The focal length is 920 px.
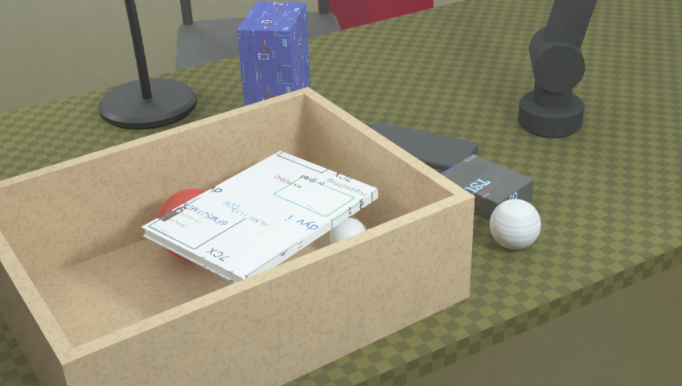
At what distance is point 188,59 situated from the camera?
233.7 centimetres

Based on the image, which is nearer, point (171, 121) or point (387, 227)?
point (387, 227)

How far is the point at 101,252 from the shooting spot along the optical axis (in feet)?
3.304

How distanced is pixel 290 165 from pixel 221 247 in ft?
0.556

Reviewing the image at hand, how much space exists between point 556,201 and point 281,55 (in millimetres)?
368

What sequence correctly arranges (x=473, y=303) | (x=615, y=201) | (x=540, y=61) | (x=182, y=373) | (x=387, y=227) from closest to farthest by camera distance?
(x=182, y=373), (x=387, y=227), (x=473, y=303), (x=615, y=201), (x=540, y=61)

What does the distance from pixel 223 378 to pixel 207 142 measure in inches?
12.66

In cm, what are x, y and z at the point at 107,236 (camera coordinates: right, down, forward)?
(-25.4, 4.8, 100.3)

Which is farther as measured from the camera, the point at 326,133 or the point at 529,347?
the point at 529,347

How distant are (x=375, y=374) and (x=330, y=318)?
68mm

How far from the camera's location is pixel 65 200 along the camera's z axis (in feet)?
3.134

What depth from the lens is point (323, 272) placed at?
2.622 ft

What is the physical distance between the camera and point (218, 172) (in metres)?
1.048

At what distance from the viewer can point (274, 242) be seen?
874mm

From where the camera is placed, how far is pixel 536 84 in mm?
1204

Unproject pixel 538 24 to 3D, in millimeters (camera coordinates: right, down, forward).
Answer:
(330, -282, 1541)

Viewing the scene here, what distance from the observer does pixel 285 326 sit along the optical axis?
802mm
